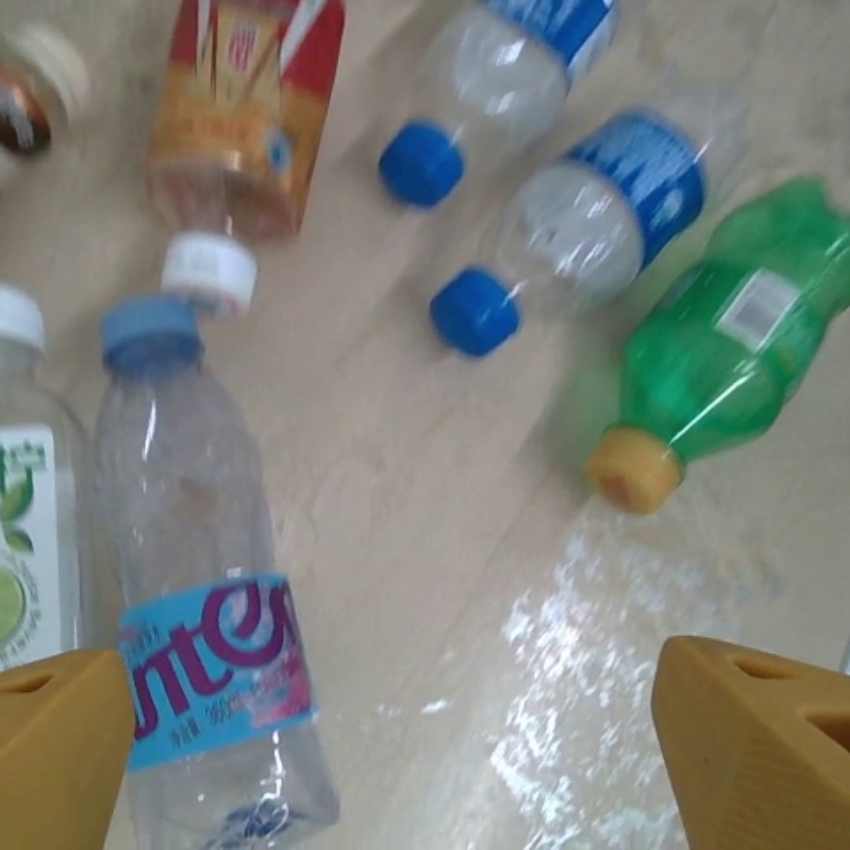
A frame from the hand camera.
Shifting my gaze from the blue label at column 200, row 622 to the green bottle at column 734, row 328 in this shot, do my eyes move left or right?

right

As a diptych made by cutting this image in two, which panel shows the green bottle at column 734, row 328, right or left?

right

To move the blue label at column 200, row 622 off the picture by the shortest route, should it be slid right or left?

left

